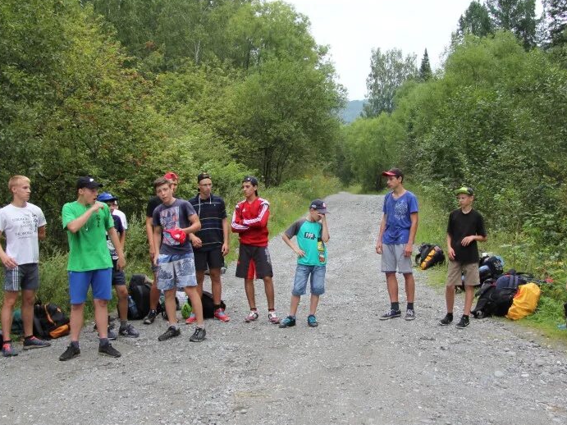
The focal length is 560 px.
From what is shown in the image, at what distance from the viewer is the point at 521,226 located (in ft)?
38.1

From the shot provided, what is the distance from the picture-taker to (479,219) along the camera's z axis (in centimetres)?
755

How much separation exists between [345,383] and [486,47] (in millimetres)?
37595

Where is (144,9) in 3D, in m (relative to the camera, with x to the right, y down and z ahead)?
(-8.46, -12.48, 35.80)

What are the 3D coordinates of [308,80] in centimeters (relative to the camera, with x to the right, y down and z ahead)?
(147, -745, 3201)

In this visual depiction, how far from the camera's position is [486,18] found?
2004 inches

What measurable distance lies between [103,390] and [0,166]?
3929 mm

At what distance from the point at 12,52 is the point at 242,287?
5.41m

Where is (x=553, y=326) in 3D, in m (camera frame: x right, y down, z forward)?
(3.64, 1.54, 7.26)

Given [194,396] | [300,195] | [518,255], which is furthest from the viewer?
[300,195]

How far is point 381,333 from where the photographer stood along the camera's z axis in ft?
23.5

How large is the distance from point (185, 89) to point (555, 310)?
2872 centimetres

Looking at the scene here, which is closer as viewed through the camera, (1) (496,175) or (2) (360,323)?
(2) (360,323)

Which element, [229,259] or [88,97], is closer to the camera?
[88,97]

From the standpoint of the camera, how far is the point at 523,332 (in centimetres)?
722

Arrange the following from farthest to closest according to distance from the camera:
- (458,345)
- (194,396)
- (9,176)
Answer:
(9,176) > (458,345) > (194,396)

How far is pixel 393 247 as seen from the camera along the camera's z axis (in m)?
7.82

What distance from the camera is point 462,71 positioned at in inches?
1480

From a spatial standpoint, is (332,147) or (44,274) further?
(332,147)

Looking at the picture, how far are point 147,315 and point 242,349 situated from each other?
212 cm

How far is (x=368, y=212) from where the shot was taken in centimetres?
2660

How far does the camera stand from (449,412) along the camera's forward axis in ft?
15.1

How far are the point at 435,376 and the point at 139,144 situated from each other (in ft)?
28.3
